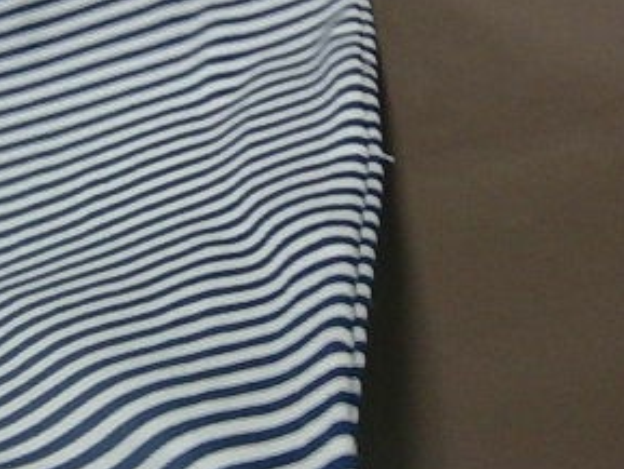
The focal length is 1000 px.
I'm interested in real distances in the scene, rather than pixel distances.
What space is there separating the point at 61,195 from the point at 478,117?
13.4cm

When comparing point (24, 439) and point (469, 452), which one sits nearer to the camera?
point (24, 439)

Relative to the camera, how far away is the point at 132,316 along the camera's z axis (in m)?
0.282

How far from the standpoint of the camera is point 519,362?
0.306 meters

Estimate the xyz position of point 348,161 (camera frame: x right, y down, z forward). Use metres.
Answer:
(0.010, -0.021, 0.282)

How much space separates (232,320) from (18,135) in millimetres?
114

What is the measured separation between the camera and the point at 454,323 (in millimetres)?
309

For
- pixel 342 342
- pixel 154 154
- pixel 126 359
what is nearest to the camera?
pixel 342 342

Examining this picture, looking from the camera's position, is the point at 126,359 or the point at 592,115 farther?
the point at 592,115

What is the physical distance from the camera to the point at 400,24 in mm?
298

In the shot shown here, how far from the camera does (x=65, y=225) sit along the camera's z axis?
1.035 feet

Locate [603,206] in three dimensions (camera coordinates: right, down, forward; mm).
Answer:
(85, -9, 298)

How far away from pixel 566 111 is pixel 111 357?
14.9 cm

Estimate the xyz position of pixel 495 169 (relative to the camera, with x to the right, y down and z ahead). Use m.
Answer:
(0.056, -0.020, 0.305)

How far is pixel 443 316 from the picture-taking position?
0.309 metres

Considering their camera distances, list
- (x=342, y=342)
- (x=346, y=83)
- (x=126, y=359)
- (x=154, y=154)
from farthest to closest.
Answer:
(x=154, y=154) → (x=346, y=83) → (x=126, y=359) → (x=342, y=342)

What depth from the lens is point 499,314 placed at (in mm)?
305

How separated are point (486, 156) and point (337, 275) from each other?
7.3cm

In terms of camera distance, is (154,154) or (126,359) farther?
(154,154)

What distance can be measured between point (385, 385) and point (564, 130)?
9.5 centimetres

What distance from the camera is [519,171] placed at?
303 mm

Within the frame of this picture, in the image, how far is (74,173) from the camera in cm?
32.0

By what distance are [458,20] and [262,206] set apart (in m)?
0.081
